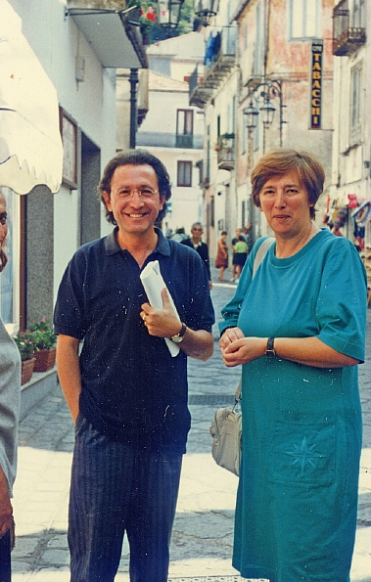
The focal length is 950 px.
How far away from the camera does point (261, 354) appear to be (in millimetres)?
2530

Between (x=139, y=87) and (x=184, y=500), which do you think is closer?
(x=184, y=500)

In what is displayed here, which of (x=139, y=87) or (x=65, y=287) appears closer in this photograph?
(x=65, y=287)

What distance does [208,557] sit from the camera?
4.26 metres

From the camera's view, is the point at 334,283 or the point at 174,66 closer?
the point at 334,283

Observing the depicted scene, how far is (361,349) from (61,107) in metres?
4.30

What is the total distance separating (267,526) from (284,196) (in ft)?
3.05

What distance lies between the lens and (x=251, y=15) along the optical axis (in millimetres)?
6454

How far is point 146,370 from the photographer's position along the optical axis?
276 cm

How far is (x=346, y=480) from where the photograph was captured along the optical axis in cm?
258

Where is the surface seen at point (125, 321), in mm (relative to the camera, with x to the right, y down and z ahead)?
(-172, 88, 2754)

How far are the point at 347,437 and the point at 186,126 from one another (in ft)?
14.5

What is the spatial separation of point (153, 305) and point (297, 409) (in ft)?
1.60

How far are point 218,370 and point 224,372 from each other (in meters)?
0.19

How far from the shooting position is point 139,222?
2723mm

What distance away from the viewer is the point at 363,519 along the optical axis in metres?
4.80

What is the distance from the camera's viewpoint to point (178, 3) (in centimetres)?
443

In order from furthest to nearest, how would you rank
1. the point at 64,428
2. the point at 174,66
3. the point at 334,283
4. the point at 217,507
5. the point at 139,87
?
the point at 139,87
the point at 174,66
the point at 64,428
the point at 217,507
the point at 334,283

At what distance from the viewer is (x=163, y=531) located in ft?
9.53

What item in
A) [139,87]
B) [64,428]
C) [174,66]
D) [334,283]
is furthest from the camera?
[139,87]

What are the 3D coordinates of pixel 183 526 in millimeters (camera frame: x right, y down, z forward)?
(-10, 1179, 4719)

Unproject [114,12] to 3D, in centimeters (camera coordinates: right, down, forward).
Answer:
(-38, -148, 512)

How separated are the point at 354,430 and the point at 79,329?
0.84 metres
